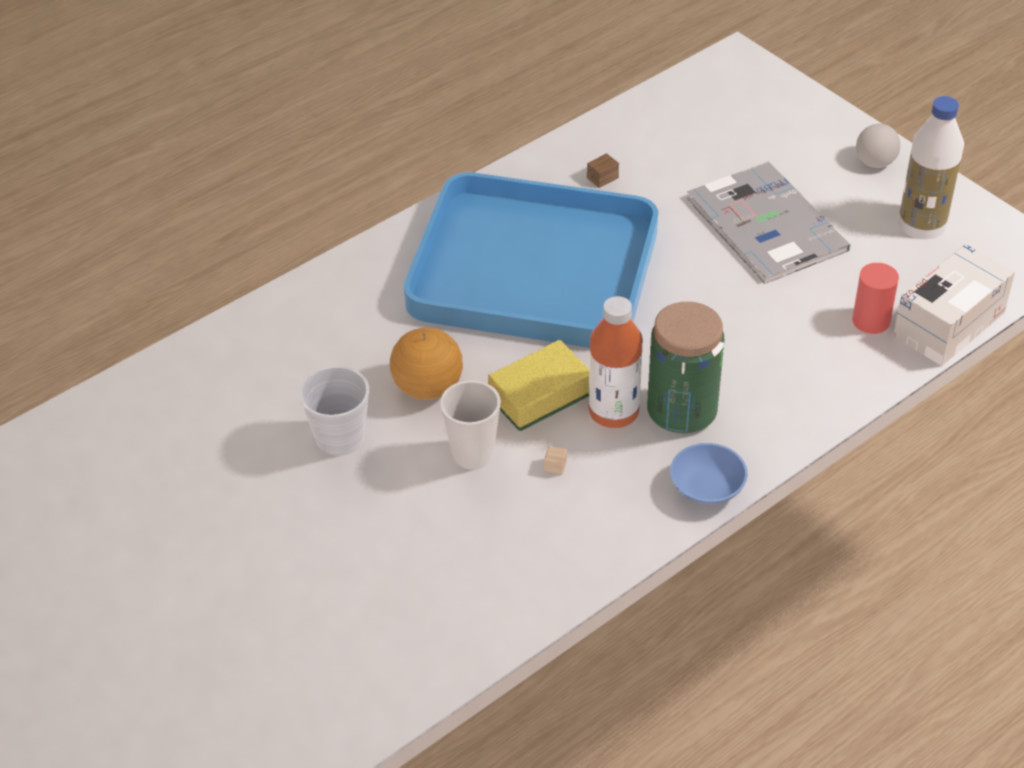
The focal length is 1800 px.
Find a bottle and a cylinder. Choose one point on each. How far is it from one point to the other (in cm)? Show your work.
Bottle: at (932, 172), depth ~ 216.2 cm
Cylinder: at (875, 297), depth ~ 208.4 cm
Offset in the image plane ~ 17.6 cm
Depth offset = 216.2 - 208.4 = 7.8 cm
Distance = sqrt(offset in the image plane**2 + depth offset**2) = sqrt(17.6**2 + 7.8**2) = 19.3 cm
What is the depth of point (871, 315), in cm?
210.5
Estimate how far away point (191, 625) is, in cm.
185.1
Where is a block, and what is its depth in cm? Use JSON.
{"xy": [555, 460], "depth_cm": 197.0}
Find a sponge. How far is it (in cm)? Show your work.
Position in the image: (540, 385)
Edge pixels: (500, 405), (583, 363)
Size in the image = sqrt((583 - 500)**2 + (405 - 363)**2) = 93 px
True size ~ 10.7 cm
Distance from the camera = focal length * true size / size in the image = 1800 * 10.7 / 93 = 207.1 cm
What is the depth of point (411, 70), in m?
3.496
